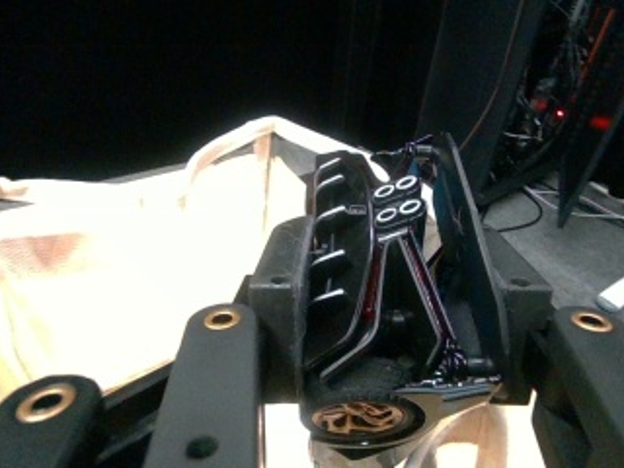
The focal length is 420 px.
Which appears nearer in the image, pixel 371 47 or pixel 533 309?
pixel 533 309

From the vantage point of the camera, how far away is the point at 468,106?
4.268ft

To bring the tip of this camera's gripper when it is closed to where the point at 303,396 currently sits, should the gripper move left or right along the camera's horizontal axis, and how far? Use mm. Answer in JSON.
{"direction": "left", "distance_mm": 18}

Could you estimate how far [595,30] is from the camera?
4.953ft

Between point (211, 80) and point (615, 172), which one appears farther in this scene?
point (615, 172)

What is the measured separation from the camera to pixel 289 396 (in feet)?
0.262

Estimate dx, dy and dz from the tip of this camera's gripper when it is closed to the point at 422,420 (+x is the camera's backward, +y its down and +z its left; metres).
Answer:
(0.028, 0.029, -0.006)

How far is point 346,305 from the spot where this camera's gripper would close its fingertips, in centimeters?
2.3

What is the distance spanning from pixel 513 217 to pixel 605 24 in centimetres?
77.0

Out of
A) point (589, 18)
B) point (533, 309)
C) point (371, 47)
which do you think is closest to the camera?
point (533, 309)

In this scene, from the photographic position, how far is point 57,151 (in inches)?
42.28

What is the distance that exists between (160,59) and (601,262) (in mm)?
1561

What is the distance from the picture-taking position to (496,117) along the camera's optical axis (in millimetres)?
1298

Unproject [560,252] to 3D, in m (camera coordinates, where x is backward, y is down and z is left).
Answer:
(-1.485, 0.068, -0.907)

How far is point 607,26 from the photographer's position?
1476 millimetres

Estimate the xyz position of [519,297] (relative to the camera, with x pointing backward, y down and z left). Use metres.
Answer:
(-0.073, 0.011, -0.037)

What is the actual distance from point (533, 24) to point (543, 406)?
1367 millimetres

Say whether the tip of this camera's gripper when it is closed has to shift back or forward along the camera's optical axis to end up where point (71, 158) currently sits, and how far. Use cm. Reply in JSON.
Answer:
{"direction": "forward", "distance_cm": 98.7}

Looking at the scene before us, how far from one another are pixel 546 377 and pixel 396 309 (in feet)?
0.105

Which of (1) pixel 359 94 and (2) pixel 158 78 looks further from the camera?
(1) pixel 359 94

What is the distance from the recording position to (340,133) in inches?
58.52

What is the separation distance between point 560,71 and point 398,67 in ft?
2.435

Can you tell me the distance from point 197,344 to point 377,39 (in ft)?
4.841

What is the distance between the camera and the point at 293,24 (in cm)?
123.4

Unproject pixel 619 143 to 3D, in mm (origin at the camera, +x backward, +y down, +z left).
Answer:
(-1734, -391, -1324)

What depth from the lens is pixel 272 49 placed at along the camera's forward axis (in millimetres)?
1241

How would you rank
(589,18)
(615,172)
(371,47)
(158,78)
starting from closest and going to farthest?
(158,78) → (371,47) → (589,18) → (615,172)
